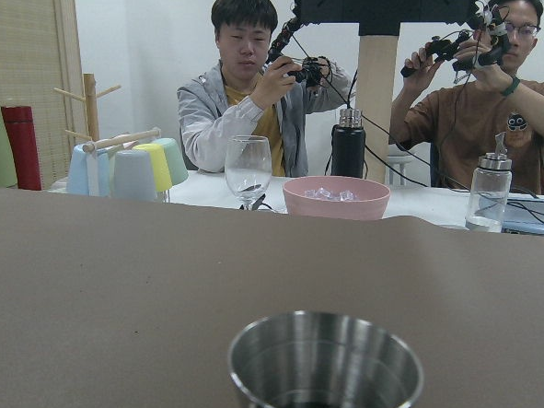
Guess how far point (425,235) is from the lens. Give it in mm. The depth is 525 mm.
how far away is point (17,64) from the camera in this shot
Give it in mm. Somewhere near 1581 mm.
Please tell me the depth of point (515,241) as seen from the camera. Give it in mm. Point (515,241) sits about 510 mm away.
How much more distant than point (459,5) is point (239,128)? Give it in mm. About 198 mm.
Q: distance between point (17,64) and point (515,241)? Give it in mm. Straight line: 1728 mm.
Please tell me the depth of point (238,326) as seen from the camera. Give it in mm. Point (238,326) sits about 325 mm away.
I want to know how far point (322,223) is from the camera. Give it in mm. Maybe 563 mm.
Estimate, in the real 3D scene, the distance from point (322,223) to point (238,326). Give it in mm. I'd say 263 mm.
